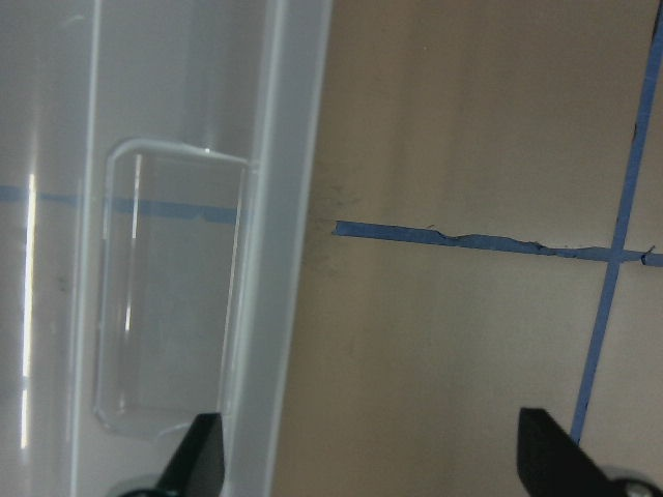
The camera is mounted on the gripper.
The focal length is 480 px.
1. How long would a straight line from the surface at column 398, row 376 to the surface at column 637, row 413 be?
202 millimetres.
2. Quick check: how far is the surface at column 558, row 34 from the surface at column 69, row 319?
377 millimetres.
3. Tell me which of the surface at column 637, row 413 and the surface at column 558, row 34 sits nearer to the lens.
The surface at column 558, row 34.
